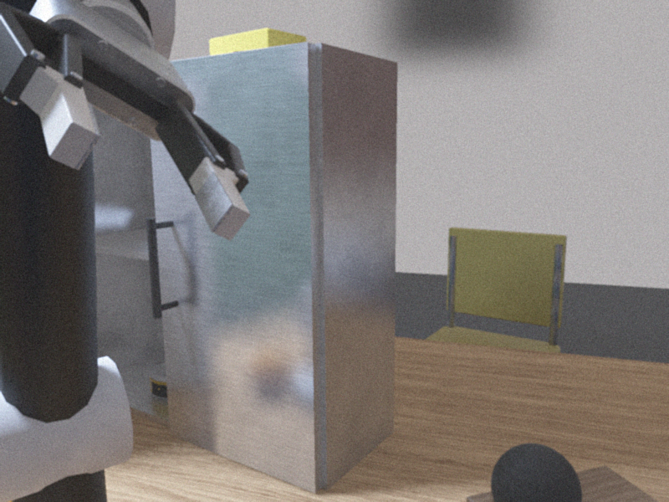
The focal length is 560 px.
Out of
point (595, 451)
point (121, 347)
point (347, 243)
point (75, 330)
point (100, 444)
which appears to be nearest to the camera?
point (75, 330)

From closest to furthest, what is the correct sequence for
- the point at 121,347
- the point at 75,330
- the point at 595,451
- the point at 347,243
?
the point at 75,330
the point at 347,243
the point at 595,451
the point at 121,347

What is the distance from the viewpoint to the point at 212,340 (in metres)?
0.67

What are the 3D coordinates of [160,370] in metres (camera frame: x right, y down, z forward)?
(-0.266, 0.183, 0.861)

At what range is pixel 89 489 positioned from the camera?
0.47 metres

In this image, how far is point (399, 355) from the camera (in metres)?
1.04

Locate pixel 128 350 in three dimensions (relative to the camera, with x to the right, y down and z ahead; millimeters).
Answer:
(-354, 170, 964)

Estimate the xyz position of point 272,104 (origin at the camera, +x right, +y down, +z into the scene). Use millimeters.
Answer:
(-63, -149, 569)

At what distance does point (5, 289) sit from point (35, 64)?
0.24 m

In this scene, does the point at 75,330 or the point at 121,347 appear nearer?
the point at 75,330

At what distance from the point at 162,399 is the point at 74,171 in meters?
0.54

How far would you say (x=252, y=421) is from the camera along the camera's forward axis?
25.87 inches

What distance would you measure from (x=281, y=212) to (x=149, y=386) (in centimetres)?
46.2

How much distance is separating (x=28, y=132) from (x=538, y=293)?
188.3 centimetres

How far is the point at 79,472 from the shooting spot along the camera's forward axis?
46.0 centimetres

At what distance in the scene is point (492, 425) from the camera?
0.77 meters

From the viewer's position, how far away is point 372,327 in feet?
2.23

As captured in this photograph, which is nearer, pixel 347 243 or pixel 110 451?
pixel 110 451

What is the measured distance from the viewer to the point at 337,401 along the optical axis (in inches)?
24.76

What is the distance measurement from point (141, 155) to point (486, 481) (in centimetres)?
72.5

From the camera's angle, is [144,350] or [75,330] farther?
[144,350]

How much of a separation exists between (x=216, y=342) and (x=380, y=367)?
20.6 centimetres

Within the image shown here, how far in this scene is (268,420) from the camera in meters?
0.64
